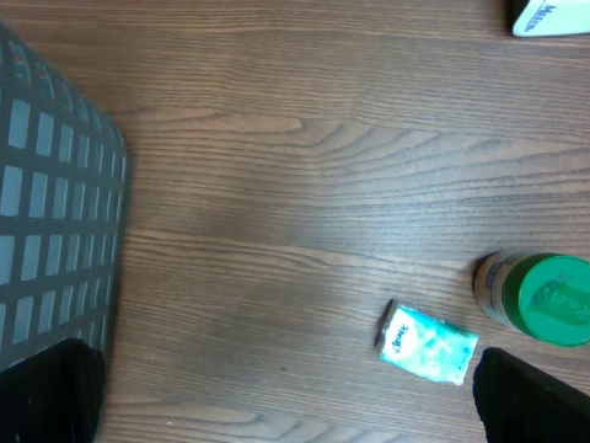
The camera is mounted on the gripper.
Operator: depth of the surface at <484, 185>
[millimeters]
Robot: approx. 374 mm
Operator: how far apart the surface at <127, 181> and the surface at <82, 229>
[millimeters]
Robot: approx. 103 mm
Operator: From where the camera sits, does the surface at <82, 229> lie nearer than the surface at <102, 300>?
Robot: yes
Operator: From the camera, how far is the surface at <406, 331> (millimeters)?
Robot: approx. 348 mm
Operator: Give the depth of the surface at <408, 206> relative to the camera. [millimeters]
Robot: approx. 378 mm
